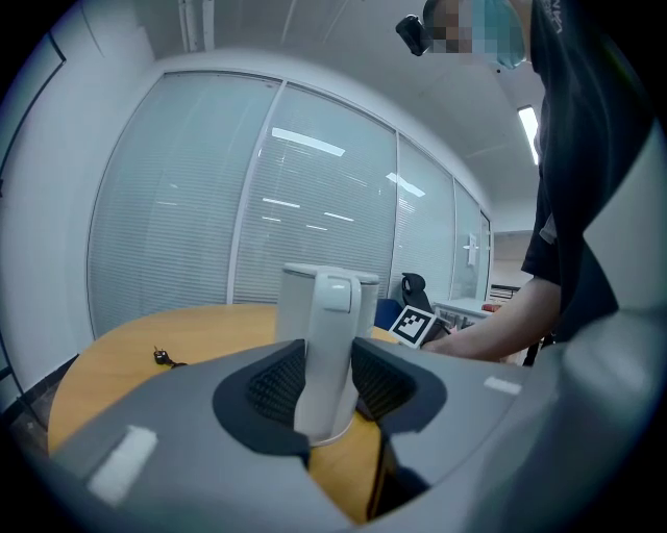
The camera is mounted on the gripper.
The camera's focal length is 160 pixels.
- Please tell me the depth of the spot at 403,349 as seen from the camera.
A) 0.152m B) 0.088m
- B
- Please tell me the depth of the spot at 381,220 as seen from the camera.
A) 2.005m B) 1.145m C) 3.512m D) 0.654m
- B
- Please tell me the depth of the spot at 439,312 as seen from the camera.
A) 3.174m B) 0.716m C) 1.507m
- C
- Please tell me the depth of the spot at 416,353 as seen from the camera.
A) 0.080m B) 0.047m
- A
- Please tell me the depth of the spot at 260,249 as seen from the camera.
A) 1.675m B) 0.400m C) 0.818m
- C
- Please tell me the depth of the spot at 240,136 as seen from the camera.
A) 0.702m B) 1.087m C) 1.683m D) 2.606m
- A
